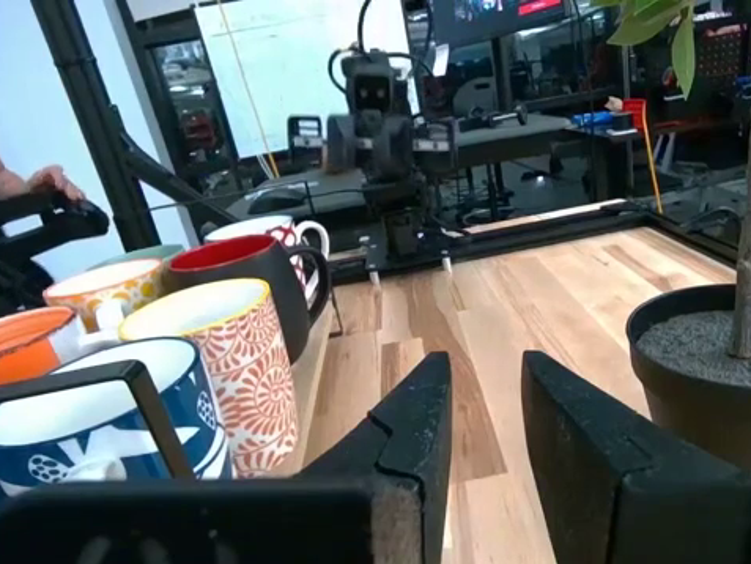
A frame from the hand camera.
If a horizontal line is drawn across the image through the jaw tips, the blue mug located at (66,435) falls below it.
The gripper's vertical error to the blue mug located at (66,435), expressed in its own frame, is 5.8 cm down.
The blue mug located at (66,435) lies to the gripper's left.
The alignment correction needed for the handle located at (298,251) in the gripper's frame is 13.8 cm left and 7.3 cm down.
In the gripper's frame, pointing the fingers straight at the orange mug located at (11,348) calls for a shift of 25.5 cm left and 7.8 cm down.
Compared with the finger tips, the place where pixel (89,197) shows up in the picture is higher.
